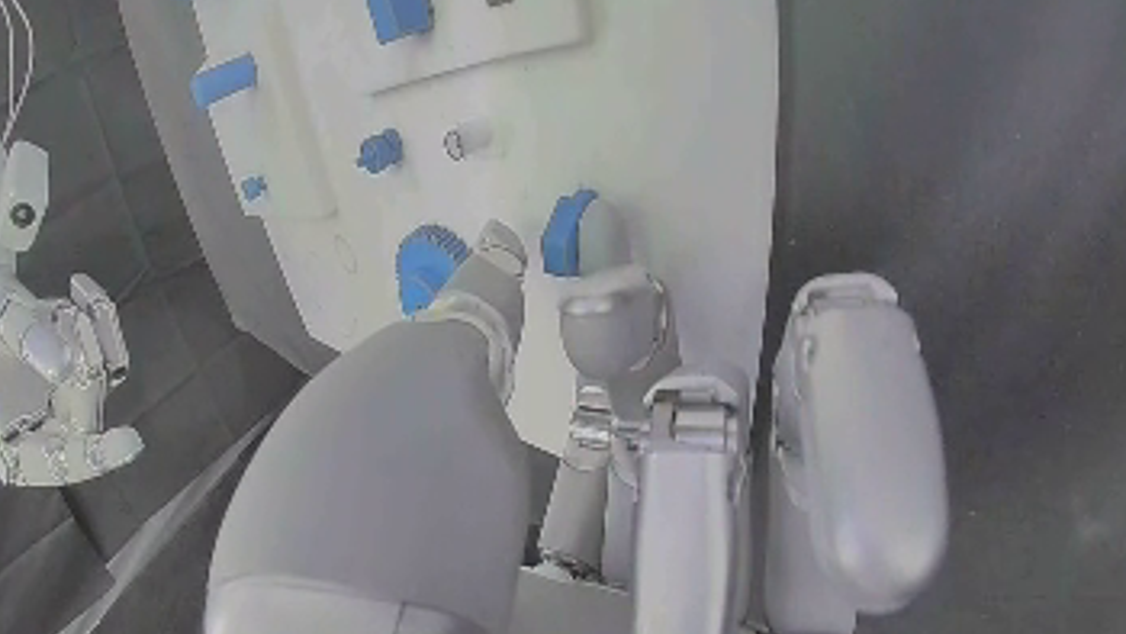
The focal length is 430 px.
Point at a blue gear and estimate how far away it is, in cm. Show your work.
Location: (429, 255)
Endpoints: (400, 292), (450, 229)
Span in the image = √((450 - 400)² + (292 - 229)²) = 80 px
True span ≈ 3.8 cm
Depth = focal length · true span / span in the image = 430 · 3.8 / 80 = 20.4 cm
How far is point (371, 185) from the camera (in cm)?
21.7
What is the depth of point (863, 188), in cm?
9.6
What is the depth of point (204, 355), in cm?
105.5
